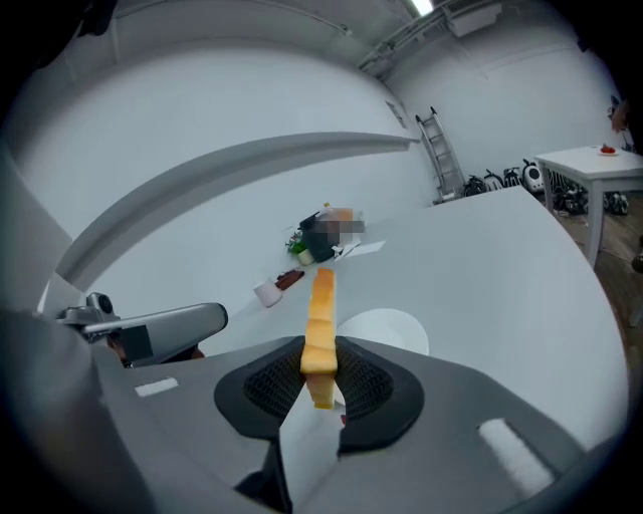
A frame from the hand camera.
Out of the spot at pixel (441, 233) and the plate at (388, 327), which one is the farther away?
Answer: The spot at pixel (441, 233).
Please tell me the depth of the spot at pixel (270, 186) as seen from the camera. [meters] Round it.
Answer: 0.80 m.
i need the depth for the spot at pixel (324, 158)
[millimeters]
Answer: 1013 mm.
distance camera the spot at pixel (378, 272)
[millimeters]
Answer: 365 mm.
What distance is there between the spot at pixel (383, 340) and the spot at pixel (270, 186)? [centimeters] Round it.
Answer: 90 cm.
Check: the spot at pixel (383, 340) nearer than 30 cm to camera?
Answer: Yes.
